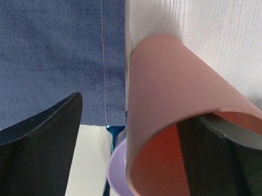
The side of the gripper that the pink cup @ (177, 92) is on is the right.
